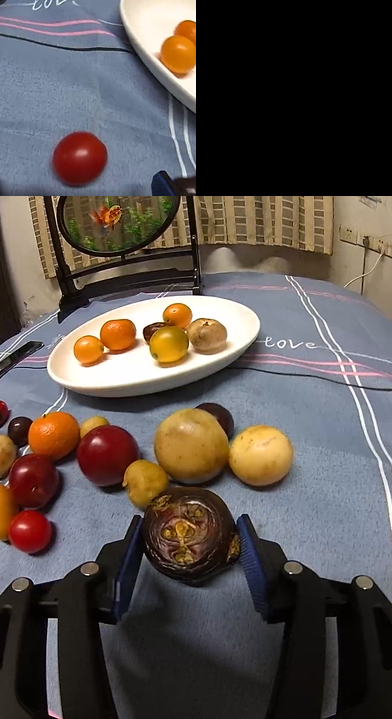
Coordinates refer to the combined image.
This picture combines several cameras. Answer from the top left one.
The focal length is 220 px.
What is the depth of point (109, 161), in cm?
14.5
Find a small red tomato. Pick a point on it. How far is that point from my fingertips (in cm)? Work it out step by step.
Where the fingertips would meet: pixel (72, 170), depth: about 13.1 cm
Small red tomato: pixel (80, 158), depth: about 11.9 cm
Forward = object depth - fingertip depth = 11.9 - 13.1 = -1.2 cm
Right of the fingertips: about 0.4 cm
Down from the fingertips: about -1.0 cm
Straight-line distance = sqrt(forward^2 + right^2 + down^2) = sqrt((-1.2)^2 + 0.4^2 + (-1.0)^2) = 1.6 cm
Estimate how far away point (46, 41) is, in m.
0.205
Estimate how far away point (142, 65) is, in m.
0.194
